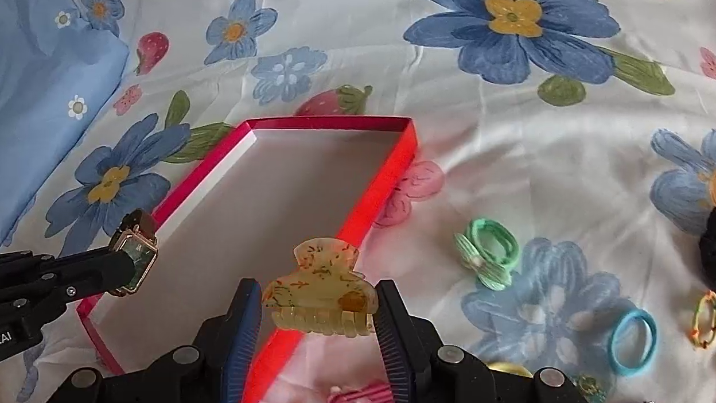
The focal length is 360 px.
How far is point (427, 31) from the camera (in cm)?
40.0
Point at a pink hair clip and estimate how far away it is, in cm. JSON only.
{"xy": [361, 400], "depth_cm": 16.4}
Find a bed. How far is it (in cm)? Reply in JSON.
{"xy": [479, 124], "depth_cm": 26.5}
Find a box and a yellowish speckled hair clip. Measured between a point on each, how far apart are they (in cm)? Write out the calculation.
Box: pixel (354, 216), depth ~ 22.3 cm
Yellowish speckled hair clip: pixel (318, 291), depth ~ 13.0 cm
Gap across the image ~ 3.3 cm
Depth gap = 22.3 - 13.0 = 9.3 cm
Total distance = sqrt(gap across the image**2 + depth gap**2) = sqrt(3.3**2 + 9.3**2) = 9.9 cm
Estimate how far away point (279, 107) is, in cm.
44.2
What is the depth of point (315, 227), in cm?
27.1
